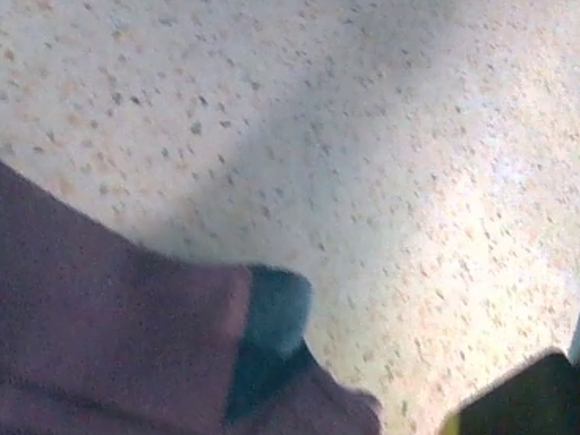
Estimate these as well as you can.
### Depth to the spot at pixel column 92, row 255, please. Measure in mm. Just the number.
157

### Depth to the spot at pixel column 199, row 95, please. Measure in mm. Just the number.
193

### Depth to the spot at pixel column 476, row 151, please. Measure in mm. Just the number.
310

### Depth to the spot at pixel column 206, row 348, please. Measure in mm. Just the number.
171

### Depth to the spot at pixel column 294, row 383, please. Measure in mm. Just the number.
187

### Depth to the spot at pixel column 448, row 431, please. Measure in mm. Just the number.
180

